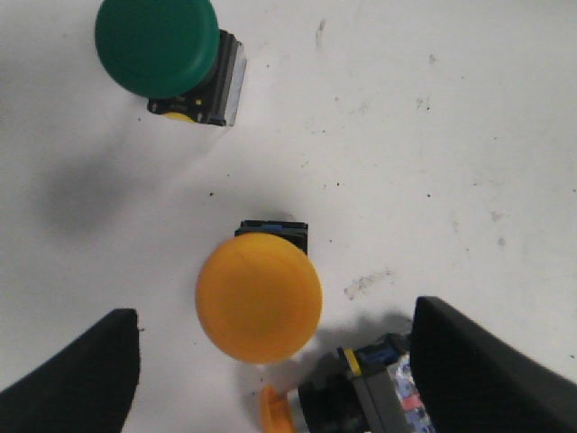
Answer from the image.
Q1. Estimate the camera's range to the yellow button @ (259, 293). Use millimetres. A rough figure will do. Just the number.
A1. 144

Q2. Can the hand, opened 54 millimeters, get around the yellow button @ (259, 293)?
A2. yes

